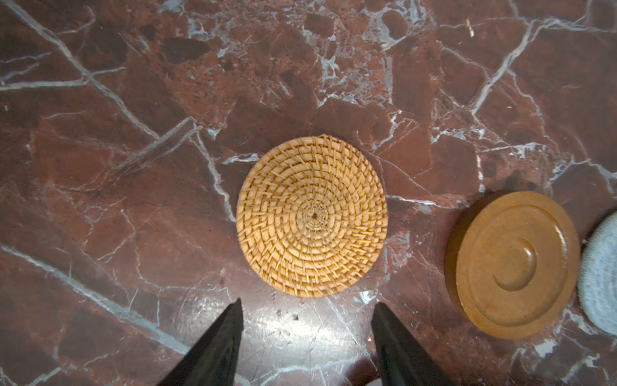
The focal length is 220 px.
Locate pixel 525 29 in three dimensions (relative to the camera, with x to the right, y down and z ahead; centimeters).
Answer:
(16.7, -11.7, 16.6)

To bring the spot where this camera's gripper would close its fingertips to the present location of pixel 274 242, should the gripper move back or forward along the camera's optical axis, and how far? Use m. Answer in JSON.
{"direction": "forward", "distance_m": 0.054}

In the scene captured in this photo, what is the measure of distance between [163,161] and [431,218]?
195 millimetres

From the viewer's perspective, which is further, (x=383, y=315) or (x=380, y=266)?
(x=380, y=266)

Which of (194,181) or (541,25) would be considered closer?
(194,181)

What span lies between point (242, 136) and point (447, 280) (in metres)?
0.185

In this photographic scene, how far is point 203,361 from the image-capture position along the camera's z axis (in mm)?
63

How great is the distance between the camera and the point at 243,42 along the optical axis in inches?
5.61

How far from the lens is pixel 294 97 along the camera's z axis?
0.149 m

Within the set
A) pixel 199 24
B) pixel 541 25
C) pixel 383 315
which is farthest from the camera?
pixel 541 25

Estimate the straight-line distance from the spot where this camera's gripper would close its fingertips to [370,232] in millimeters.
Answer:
80

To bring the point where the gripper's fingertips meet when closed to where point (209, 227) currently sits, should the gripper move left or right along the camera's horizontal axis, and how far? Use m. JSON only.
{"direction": "left", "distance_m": 0.066}

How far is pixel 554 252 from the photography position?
0.173 metres

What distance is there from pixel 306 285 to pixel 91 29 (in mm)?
203

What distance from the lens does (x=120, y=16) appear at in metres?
0.133

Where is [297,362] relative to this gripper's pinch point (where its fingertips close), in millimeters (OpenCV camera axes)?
(-7, 68, 68)

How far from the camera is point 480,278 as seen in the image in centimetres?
16.6

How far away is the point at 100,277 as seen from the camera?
0.142 m

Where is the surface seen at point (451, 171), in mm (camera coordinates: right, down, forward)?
(111, -15, 166)

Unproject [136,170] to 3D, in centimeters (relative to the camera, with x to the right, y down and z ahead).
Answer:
(-11.1, -1.3, 14.0)

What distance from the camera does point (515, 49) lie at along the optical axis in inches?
6.55

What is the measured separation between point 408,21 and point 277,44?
9.6cm

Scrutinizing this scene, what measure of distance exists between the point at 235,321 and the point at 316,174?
0.309ft

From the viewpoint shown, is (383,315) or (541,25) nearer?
(383,315)

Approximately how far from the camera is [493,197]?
0.539 feet

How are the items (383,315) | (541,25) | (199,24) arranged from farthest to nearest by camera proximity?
1. (541,25)
2. (199,24)
3. (383,315)

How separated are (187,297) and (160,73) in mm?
139
